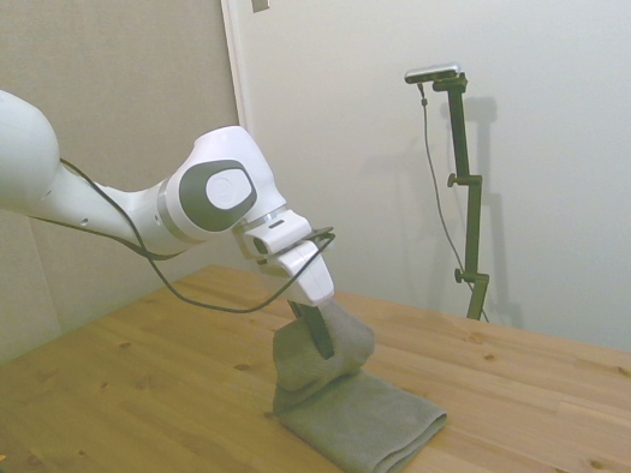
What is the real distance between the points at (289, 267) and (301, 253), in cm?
2.2
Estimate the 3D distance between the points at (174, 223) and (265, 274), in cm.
20.4
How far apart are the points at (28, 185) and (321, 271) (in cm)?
33.2
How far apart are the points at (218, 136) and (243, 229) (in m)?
0.127
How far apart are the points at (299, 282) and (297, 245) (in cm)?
4.7
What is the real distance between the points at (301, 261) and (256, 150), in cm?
16.6
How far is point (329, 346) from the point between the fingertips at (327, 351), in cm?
1.3
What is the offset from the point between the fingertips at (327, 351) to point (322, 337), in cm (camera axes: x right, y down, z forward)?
-0.8, -2.3, -1.5
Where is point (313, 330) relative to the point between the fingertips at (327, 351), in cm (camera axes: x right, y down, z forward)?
-2.2, -3.5, -2.2
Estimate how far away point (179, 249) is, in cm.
61.1
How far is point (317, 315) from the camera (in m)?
0.661
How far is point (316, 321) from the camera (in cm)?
66.1
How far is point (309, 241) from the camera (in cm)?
59.3
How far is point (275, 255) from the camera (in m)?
0.593
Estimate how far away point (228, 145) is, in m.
0.614
